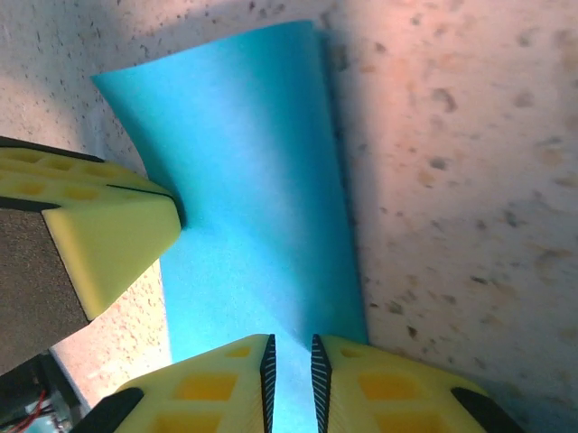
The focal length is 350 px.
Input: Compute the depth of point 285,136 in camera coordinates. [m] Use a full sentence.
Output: The z-distance from the camera to point 285,136 is 0.074 m.
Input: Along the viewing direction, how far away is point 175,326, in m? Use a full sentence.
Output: The distance between the lens and point 175,326 is 0.149 m.
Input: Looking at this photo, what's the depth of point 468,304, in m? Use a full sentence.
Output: The z-distance from the camera to point 468,304 is 0.064 m.
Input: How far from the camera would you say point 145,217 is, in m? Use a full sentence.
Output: Point 145,217 lies at roughly 0.109 m from the camera.
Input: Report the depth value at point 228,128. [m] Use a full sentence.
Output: The range from the camera to point 228,128 is 0.084 m.
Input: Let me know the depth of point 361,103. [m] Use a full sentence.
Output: Measured from the camera, point 361,103 is 0.069 m away.
